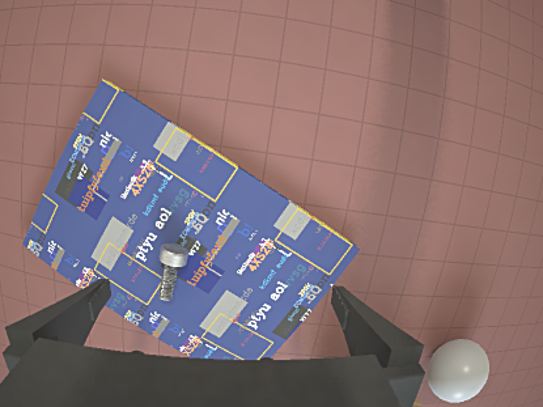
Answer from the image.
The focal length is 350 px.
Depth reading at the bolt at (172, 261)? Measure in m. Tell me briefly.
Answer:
Around 0.216 m.
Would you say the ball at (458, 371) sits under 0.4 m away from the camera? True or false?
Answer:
true
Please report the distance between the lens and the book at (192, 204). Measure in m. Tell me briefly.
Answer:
It's 0.228 m away.
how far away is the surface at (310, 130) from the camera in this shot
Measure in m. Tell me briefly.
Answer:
About 0.232 m from the camera.
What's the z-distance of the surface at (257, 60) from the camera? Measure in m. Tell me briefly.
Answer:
Approximately 0.219 m.
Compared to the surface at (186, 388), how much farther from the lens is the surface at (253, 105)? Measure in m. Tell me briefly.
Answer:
Something like 0.158 m.
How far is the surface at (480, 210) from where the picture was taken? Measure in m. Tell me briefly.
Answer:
Looks like 0.253 m.
